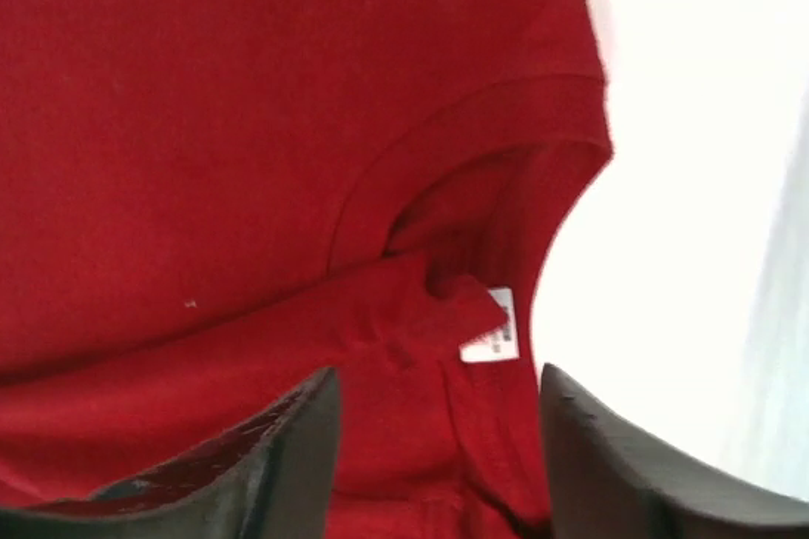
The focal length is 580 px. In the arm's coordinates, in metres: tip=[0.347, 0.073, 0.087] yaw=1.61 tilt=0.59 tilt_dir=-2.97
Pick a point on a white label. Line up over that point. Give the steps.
White label: at (496, 347)
Going straight down, the gripper lands at: (457, 309)
Gap right in the picture ≈ 0.014 m
Gap up in the picture ≈ -0.015 m
Picture right, in the arm's axes = (cos(yaw), sin(yaw)) = (cos(1.61), sin(1.61)) = (-0.039, 0.999)
Picture up, in the arm's axes = (-sin(yaw), cos(yaw)) = (-0.999, -0.039)
Move = gap right × picture right + gap up × picture up = 0.014 × (-0.039, 0.999) + (-0.015) × (-0.999, -0.039) = (0.014, 0.015) m
Target = tip + move = (0.347, 0.073) + (0.014, 0.015) = (0.361, 0.088) m
Length of the move = √(0.014² + 0.015²) = 0.021 m
Lined up before the move (within 0.02 m)? 0.021 ≥ 0.02, so no
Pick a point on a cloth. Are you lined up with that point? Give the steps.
Cloth: at (272, 162)
Going straight down, the gripper lands at: (457, 309)
Gap right in the picture ≈ -0.065 m
Gap up in the picture ≈ 0.051 m
Picture right, in the arm's axes = (cos(yaw), sin(yaw)) = (cos(1.61), sin(1.61)) = (-0.039, 0.999)
Picture up, in the arm's axes = (-sin(yaw), cos(yaw)) = (-0.999, -0.039)
Move = gap right × picture right + gap up × picture up = -0.065 × (-0.039, 0.999) + 0.051 × (-0.999, -0.039) = (-0.048, -0.067) m
Target = tip + move = (0.347, 0.073) + (-0.048, -0.067) = (0.299, 0.006) m
Length of the move = √((-0.048)² + (-0.067)²) = 0.082 m
Lined up (within 0.02 m)? 0.082 ≥ 0.02, so no
